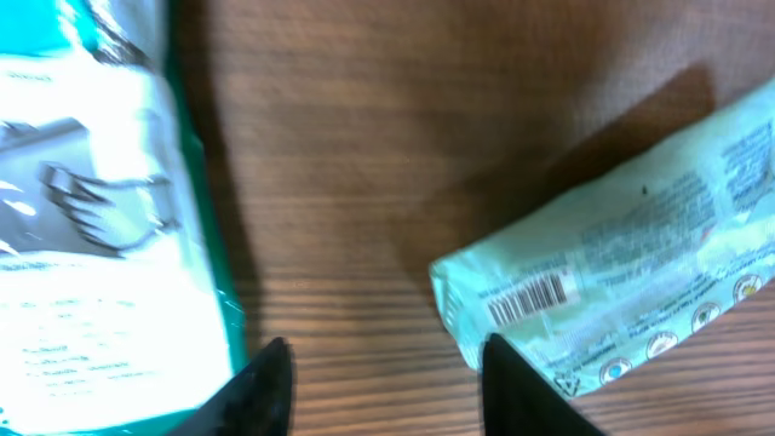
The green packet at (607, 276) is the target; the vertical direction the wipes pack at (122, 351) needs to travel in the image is up.
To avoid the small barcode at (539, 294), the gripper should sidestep left.
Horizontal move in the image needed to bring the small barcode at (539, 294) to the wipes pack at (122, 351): left.
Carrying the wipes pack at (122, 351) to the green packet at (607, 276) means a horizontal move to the right in the frame.
